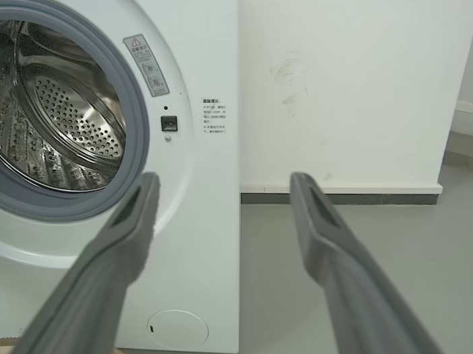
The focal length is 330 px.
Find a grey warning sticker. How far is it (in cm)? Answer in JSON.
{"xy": [135, 43], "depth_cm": 42.5}
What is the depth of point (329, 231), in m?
0.084
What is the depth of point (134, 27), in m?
0.415
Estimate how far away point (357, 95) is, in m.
1.000
